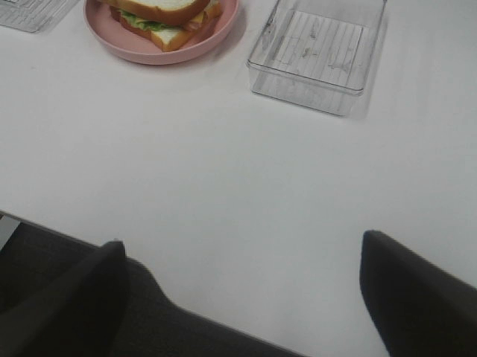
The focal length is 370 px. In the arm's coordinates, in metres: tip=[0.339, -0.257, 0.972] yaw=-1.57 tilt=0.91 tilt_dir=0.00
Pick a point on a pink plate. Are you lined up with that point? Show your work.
Pink plate: at (121, 42)
Going straight down, the gripper lands at: (229, 341)
Error right in the image ≈ -0.142 m
Error up in the image ≈ 0.349 m
Image right, in the arm's axes = (cos(yaw), sin(yaw)) = (cos(-1.57), sin(-1.57)) = (0.001, -1.000)
Image up, in the arm's axes = (-sin(yaw), cos(yaw)) = (1.000, 0.001)
Move = error right × image right + error up × image up = -0.142 × (0.001, -1.000) + 0.349 × (1.000, 0.001) = (0.349, 0.142) m
New position = tip + move = (0.339, -0.257) + (0.349, 0.142) = (0.688, -0.115) m
Length of the move = √(0.349² + 0.142²) = 0.377 m
Lined up (within 0.02 m)? 0.377 ≥ 0.02, so no
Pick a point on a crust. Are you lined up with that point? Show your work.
Crust: at (174, 18)
Going straight down, the gripper lands at: (229, 341)
Error right in the image ≈ -0.070 m
Error up in the image ≈ 0.351 m
Image right, in the arm's axes = (cos(yaw), sin(yaw)) = (cos(-1.57), sin(-1.57)) = (0.001, -1.000)
Image up, in the arm's axes = (-sin(yaw), cos(yaw)) = (1.000, 0.001)
Move = error right × image right + error up × image up = -0.070 × (0.001, -1.000) + 0.351 × (1.000, 0.001) = (0.351, 0.070) m
New position = tip + move = (0.339, -0.257) + (0.351, 0.070) = (0.690, -0.187) m
Length of the move = √(0.351² + 0.070²) = 0.358 m
Lined up (within 0.02 m)? 0.358 ≥ 0.02, so no
